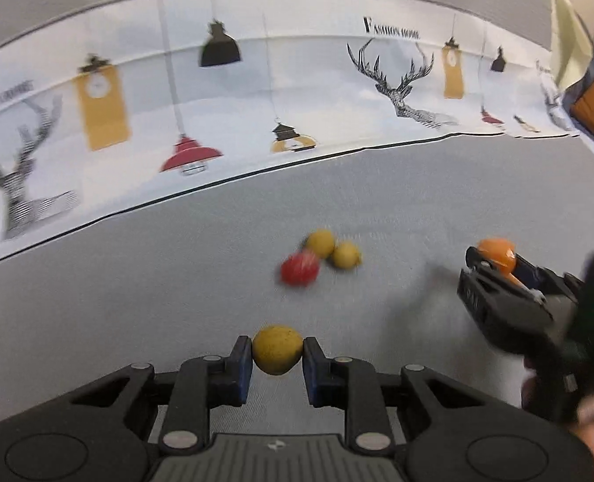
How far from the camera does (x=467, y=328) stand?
0.854 ft

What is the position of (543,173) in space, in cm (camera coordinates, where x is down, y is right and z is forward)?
(-13.2, 45.1, 46.7)

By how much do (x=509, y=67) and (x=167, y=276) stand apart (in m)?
0.826

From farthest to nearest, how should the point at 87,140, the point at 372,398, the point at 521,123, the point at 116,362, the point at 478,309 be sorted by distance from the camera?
the point at 521,123, the point at 87,140, the point at 116,362, the point at 478,309, the point at 372,398

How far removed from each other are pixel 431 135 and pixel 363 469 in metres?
0.523

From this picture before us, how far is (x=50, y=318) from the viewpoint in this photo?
0.762 ft

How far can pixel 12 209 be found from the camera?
312mm

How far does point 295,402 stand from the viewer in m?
0.213

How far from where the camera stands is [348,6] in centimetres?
40.8

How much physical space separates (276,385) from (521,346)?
16.8 centimetres

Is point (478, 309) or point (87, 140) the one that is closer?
point (478, 309)

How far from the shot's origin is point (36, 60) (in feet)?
0.878

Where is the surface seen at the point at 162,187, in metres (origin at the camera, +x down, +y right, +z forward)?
(-0.065, -0.156, 0.360)

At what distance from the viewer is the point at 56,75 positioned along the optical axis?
11.53 inches

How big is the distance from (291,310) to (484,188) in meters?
0.331

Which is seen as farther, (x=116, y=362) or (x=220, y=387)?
(x=116, y=362)

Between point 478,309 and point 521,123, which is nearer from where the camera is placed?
point 478,309

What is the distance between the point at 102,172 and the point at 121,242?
0.435 ft

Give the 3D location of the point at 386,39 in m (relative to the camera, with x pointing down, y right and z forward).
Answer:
(-0.337, 0.152, 0.458)

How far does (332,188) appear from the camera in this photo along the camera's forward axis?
0.373 m

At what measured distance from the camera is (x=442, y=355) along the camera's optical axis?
242 mm

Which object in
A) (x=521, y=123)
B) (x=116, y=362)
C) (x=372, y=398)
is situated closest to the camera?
(x=372, y=398)

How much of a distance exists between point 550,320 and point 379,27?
49.3 cm
